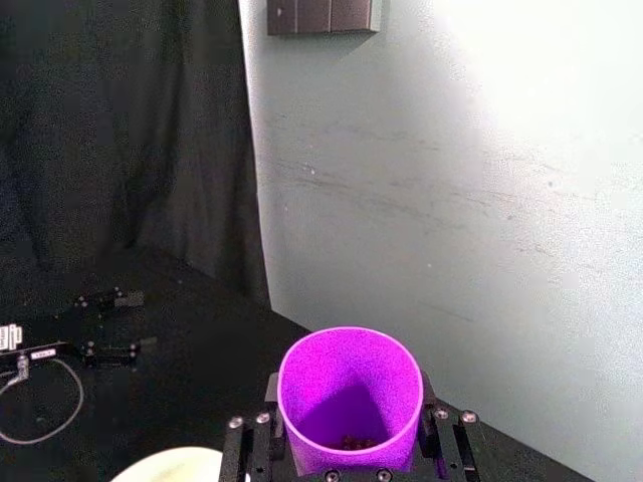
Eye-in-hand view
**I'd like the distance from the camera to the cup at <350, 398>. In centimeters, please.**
about 16.7 centimeters

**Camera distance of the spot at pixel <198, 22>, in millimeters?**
about 837 millimeters

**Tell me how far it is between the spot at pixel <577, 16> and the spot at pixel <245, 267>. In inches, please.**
about 31.9 inches

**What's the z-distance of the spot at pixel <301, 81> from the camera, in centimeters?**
about 87.8 centimeters

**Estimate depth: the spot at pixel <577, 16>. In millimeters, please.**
about 544 millimeters

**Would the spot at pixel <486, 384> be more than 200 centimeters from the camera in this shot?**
no

